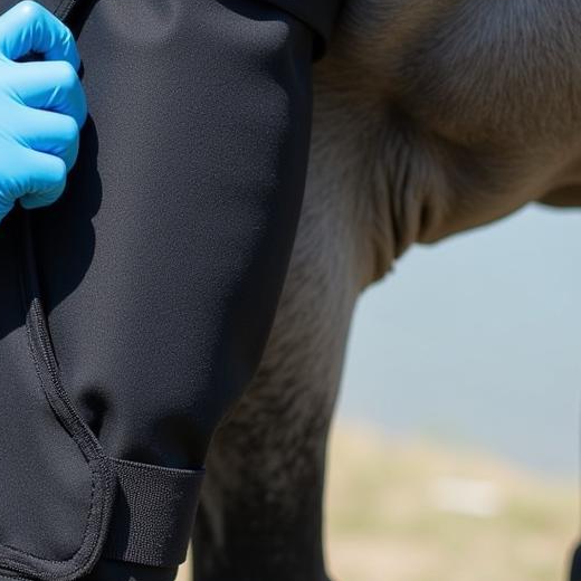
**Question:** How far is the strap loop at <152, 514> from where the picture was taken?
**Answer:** Approximately 1048 mm.

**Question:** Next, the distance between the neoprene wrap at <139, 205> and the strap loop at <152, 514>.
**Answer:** Approximately 138 mm.

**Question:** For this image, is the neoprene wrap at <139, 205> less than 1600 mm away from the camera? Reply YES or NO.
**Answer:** YES.

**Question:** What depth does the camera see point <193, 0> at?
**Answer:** Approximately 1058 mm.

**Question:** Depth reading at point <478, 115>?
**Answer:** Approximately 1121 mm.

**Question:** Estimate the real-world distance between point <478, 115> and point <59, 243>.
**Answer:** Approximately 217 mm.

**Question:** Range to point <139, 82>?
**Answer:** Approximately 1051 mm.

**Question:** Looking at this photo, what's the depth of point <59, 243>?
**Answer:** Approximately 1059 mm.

